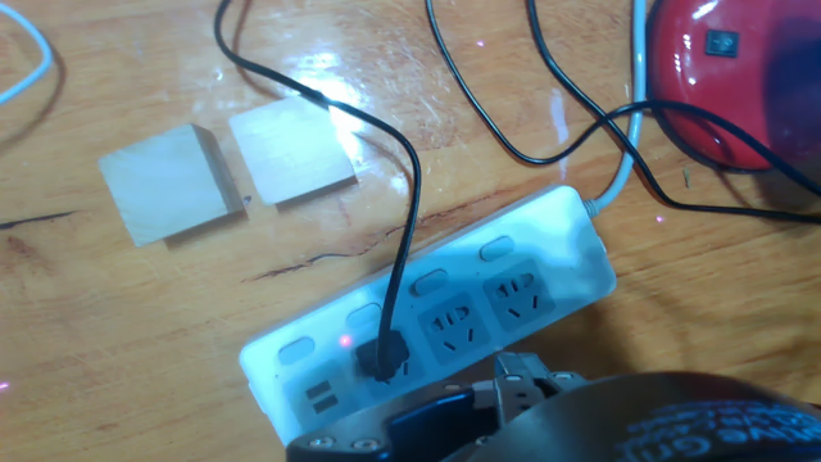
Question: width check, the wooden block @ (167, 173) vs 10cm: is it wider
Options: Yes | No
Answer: No

